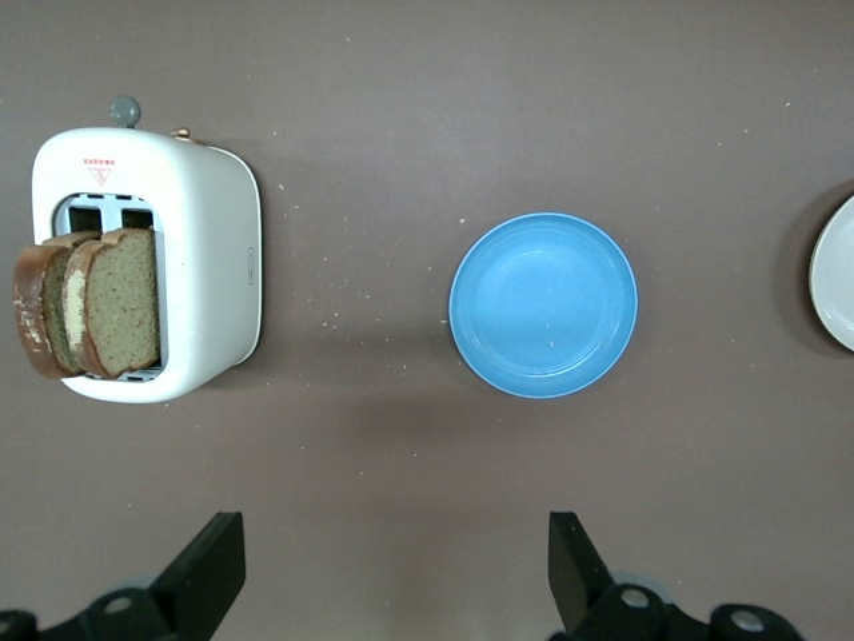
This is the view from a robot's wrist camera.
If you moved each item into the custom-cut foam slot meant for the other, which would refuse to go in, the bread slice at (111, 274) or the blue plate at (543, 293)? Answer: the blue plate
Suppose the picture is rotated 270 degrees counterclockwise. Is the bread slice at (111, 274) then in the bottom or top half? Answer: top
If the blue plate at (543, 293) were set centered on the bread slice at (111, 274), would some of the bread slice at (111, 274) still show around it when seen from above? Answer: no
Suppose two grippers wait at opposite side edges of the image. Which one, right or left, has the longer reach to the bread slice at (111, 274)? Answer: right
